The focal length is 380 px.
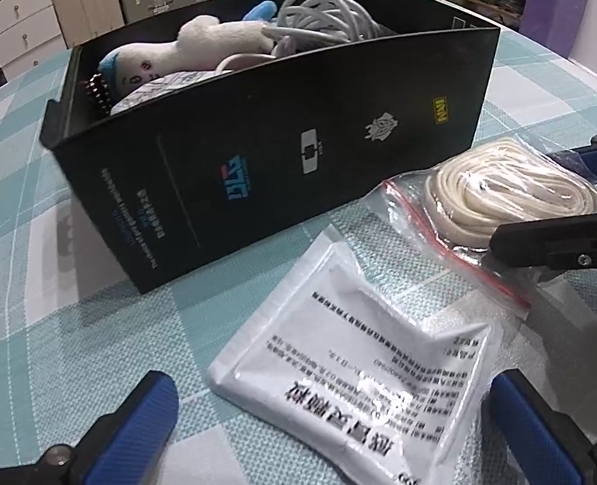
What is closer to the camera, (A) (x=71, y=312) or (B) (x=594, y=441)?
(B) (x=594, y=441)

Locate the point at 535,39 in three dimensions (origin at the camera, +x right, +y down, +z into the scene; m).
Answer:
(0.815, -0.747, 1.004)

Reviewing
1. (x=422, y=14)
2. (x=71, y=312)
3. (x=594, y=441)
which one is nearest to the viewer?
(x=594, y=441)

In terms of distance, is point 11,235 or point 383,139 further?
point 11,235

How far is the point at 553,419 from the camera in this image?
69 mm

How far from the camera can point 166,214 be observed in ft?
0.403

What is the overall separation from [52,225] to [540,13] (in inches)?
56.98

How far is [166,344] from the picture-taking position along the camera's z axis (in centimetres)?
12.8

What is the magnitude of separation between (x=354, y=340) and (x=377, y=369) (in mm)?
12

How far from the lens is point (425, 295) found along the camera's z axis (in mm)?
132

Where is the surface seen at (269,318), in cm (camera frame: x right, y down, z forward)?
(-1.0, 2.5, 12.4)

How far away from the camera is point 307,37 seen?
0.418ft

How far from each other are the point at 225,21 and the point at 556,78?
278mm

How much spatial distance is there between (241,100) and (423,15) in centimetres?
12.3

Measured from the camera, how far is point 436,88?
139mm

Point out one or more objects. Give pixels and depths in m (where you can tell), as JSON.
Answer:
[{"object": "round table", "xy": [1, 286]}, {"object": "white printed sachet", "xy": [370, 366], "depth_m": 0.108}, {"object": "white plush toy", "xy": [179, 52], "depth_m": 0.160}, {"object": "box", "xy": [278, 150], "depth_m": 0.128}]

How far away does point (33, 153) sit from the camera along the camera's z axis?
230 millimetres

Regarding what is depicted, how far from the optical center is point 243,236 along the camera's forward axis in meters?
0.148
